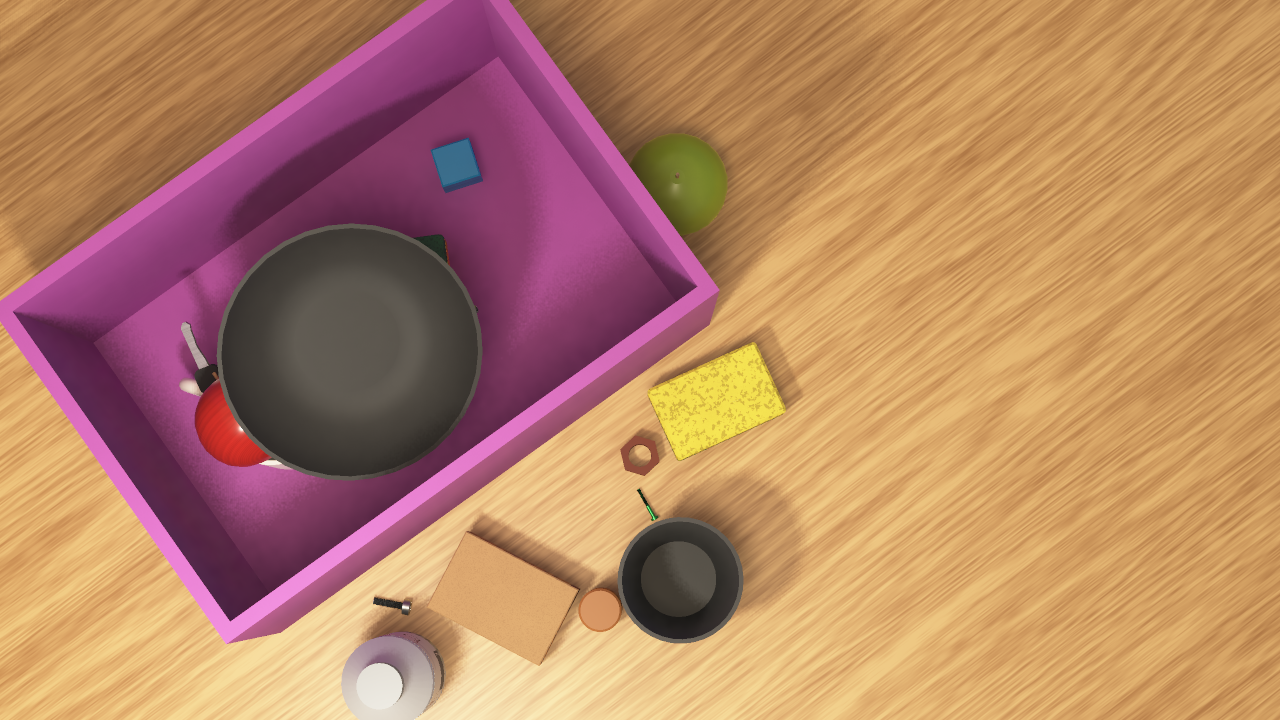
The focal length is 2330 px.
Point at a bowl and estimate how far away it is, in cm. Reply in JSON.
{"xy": [349, 352], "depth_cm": 155.7}
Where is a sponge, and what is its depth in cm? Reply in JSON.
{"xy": [716, 401], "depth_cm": 165.5}
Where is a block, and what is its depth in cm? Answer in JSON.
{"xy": [456, 165], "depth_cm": 166.6}
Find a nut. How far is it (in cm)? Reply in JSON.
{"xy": [636, 442], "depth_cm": 166.7}
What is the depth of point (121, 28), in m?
1.706
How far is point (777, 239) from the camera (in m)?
1.693
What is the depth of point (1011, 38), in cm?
170.5
